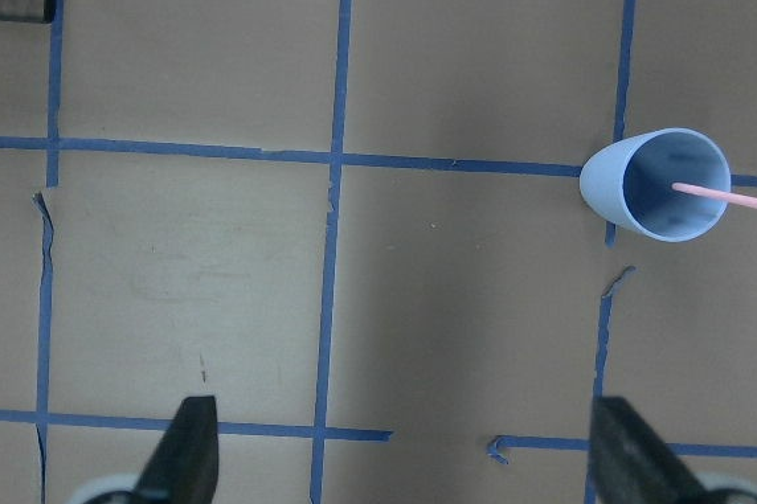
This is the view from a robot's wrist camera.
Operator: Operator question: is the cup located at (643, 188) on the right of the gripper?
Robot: Yes.
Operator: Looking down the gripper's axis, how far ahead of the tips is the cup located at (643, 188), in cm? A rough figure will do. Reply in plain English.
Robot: Around 36 cm to go.
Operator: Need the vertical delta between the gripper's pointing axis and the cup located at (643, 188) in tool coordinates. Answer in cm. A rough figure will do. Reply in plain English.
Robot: The cup located at (643, 188) is 2 cm up.
